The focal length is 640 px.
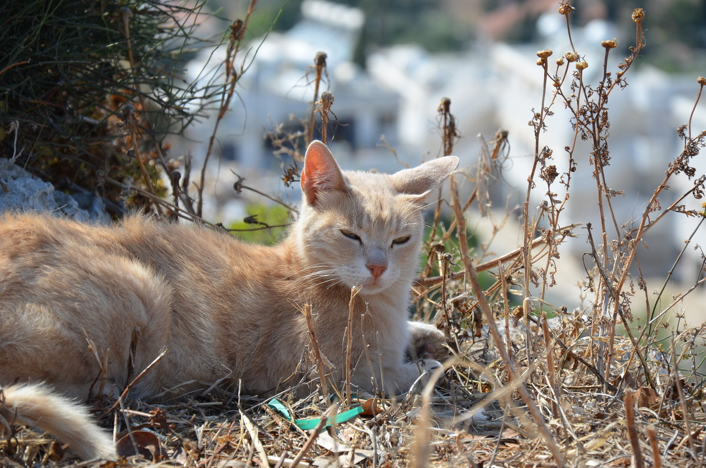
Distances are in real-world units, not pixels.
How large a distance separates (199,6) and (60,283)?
72.4 inches

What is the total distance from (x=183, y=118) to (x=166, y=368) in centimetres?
160

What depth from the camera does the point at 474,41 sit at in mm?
44250

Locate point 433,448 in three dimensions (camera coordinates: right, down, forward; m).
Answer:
(0.27, 0.73, 2.18)

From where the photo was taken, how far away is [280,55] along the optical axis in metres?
23.8

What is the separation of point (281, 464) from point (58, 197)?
2.16 metres

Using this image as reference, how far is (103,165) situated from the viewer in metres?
3.62

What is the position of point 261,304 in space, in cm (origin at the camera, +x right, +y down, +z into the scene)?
(-42, 32, 293)

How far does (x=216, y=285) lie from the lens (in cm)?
288

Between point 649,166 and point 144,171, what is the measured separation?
14.8m

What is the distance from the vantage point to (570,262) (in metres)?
18.2

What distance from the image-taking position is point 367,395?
2.69 metres

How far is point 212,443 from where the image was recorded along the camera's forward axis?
2.26 meters

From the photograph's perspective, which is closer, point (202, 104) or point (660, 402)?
point (660, 402)

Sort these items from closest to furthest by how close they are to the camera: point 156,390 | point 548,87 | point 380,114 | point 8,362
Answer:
point 8,362 < point 156,390 < point 548,87 < point 380,114

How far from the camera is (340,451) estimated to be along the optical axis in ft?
7.23

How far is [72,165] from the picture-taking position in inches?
141

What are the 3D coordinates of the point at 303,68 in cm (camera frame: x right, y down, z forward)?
(-167, -556, 2145)

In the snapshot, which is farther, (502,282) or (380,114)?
(380,114)

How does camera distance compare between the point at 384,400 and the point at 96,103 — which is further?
the point at 96,103

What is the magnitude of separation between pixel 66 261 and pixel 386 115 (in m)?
25.8

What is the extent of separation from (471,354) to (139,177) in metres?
2.25

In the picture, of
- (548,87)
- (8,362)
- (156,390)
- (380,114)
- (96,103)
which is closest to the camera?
(8,362)
